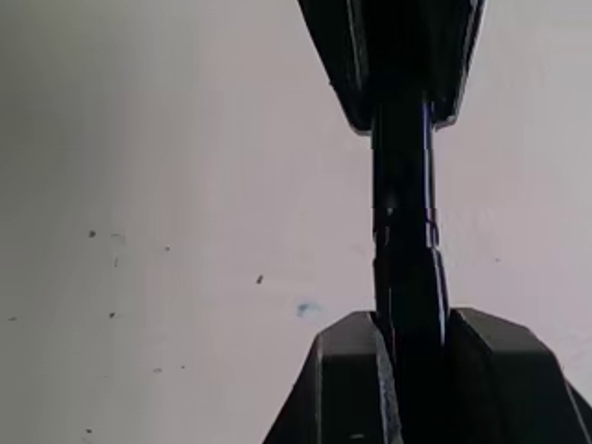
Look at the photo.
1. Give me the range from the camera to the point at (x=229, y=295). I need it in inches. A rough figure will do.
7 inches
2. Say the depth of the point at (x=200, y=242). I need it in inches. A rough figure will do.
7 inches
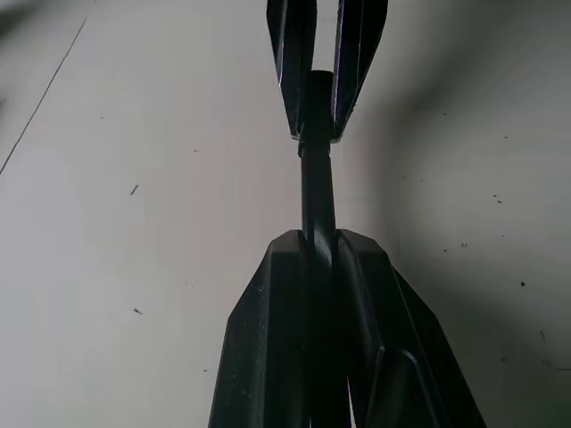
3. Give me the range from the camera to the point at (x=366, y=300). I need it in inches. A rough figure will do.
3 inches
4. Say the depth of the point at (x=165, y=193). I need it in inches. A rough figure will do.
6 inches
